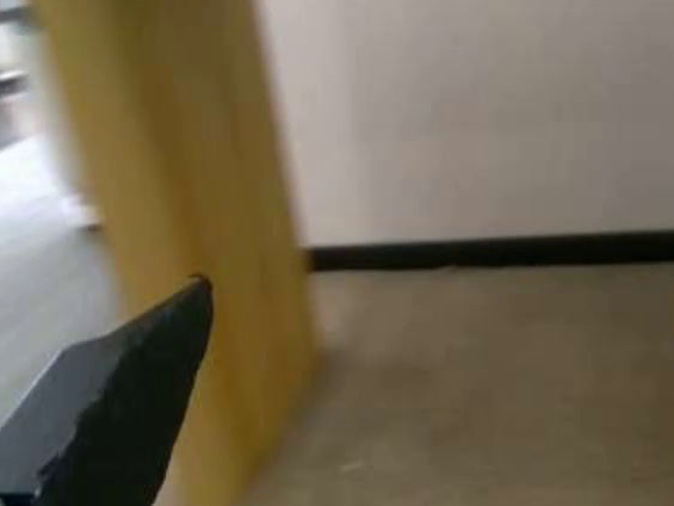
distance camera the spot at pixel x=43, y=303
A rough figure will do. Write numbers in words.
One thousand six hundred fifty-five millimetres
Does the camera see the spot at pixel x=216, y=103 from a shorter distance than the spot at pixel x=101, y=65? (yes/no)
No
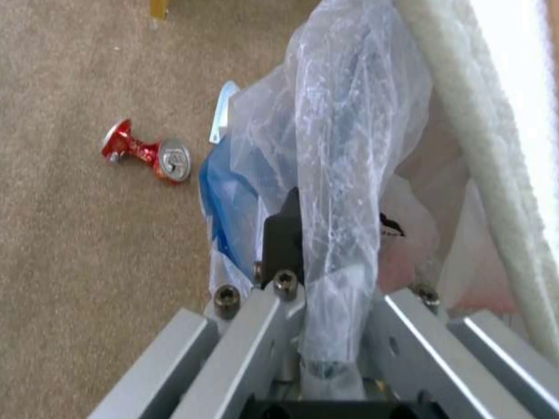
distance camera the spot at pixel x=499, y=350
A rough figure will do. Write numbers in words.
Seventy-four millimetres
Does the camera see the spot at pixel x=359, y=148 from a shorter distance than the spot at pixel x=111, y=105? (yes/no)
Yes
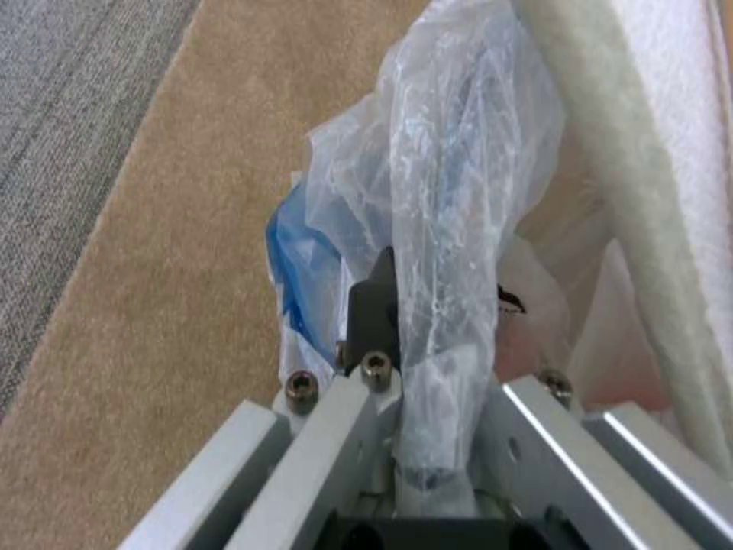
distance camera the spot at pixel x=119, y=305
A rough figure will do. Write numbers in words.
Three hundred eighty-seven millimetres
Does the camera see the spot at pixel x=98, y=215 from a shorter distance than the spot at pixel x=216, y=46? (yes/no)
Yes
